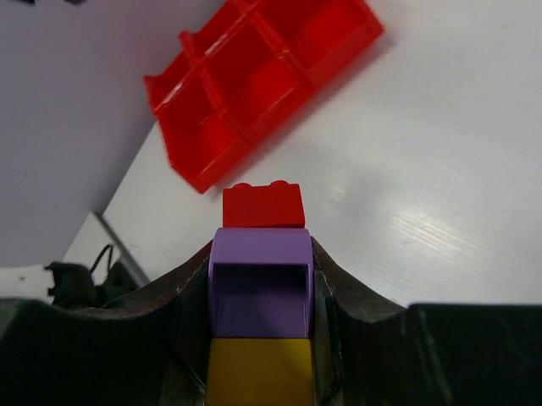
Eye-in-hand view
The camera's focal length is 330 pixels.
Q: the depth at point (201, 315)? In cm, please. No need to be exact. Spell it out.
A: ten centimetres
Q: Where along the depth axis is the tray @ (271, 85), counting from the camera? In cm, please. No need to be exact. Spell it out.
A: fifty-six centimetres
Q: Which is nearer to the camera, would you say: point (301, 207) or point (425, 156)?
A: point (301, 207)
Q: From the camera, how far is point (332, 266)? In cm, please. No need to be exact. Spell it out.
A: ten centimetres
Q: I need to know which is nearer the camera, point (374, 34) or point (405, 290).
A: point (405, 290)
